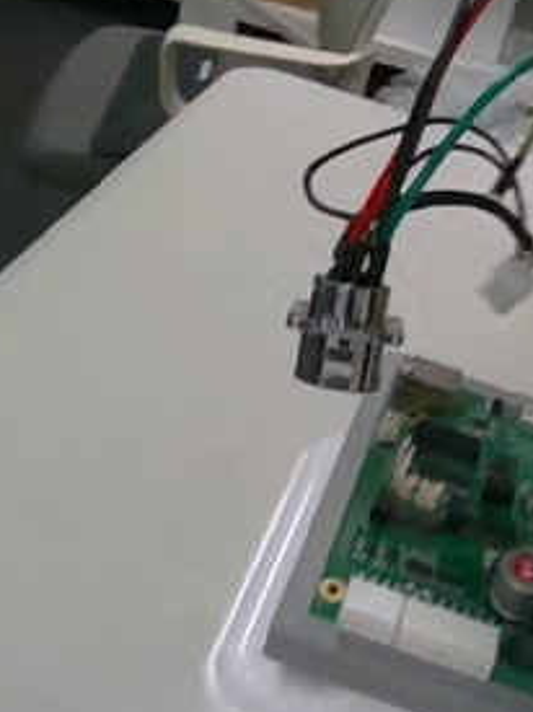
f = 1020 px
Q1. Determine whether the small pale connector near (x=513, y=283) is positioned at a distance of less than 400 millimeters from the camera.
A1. no

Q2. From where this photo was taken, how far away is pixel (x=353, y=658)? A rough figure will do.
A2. around 329 millimeters

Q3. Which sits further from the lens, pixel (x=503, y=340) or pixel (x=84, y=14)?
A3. pixel (x=84, y=14)

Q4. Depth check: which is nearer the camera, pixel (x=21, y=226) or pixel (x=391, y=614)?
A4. pixel (x=391, y=614)

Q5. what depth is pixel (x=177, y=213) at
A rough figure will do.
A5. around 796 millimeters

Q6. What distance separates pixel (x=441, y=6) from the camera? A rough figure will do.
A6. around 2578 millimeters

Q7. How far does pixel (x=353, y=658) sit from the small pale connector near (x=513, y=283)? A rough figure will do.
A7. around 526 millimeters

